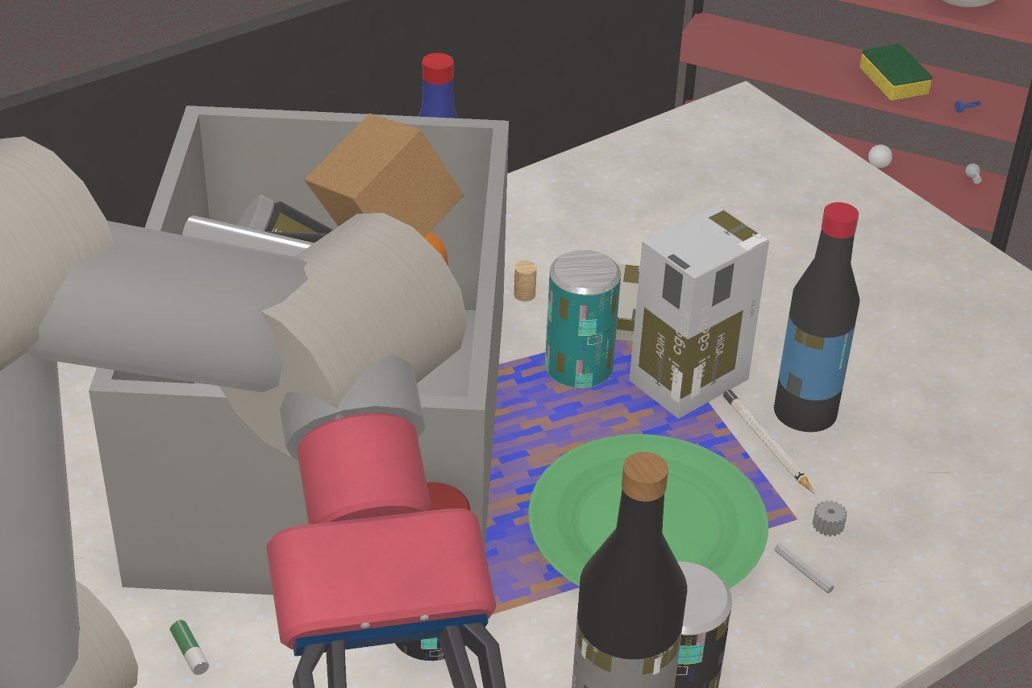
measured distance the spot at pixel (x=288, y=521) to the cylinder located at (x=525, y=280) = 0.45 m
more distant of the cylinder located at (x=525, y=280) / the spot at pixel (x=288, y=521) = the cylinder located at (x=525, y=280)
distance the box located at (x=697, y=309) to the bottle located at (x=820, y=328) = 0.11 m
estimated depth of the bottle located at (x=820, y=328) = 1.57 m
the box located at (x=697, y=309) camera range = 1.58 m
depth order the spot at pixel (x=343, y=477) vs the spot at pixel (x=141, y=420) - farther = the spot at pixel (x=141, y=420)
